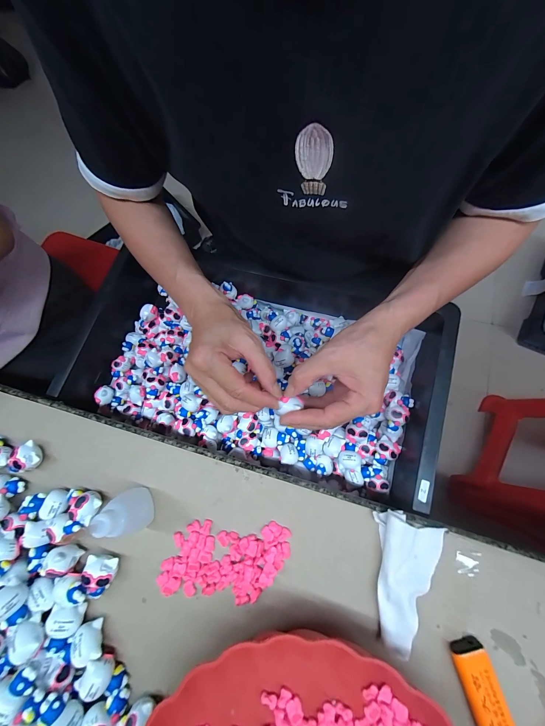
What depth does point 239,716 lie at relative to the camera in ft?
0.682

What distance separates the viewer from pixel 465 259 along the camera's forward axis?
0.257 meters

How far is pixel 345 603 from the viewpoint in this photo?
22.3cm

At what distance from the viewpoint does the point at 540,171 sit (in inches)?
8.12

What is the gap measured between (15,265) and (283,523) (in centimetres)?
52.7

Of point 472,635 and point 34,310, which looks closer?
point 472,635

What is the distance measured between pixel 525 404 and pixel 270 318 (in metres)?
0.822

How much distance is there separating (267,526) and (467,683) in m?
0.175

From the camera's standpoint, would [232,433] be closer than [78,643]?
No

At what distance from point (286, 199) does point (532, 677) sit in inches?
16.08

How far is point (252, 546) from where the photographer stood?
9.20 inches

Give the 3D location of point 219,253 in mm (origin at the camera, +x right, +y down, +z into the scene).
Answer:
(-79, -165, 409)

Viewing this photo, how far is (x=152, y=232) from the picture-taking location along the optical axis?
0.297 m

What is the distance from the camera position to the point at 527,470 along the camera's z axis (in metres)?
0.869

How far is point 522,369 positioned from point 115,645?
4.071ft

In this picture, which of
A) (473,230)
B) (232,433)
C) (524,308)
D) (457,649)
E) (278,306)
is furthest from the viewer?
(524,308)

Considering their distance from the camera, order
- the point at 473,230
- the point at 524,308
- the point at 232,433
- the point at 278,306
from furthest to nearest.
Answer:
the point at 524,308 > the point at 278,306 > the point at 232,433 > the point at 473,230

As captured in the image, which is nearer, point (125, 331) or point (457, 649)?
point (457, 649)

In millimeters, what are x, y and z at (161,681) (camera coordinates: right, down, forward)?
(-90, 259, 219)

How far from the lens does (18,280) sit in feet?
1.378

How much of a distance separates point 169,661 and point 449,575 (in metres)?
0.241

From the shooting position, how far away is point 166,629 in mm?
230

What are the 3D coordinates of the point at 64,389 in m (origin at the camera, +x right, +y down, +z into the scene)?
(-0.263, 0.034, 0.341)
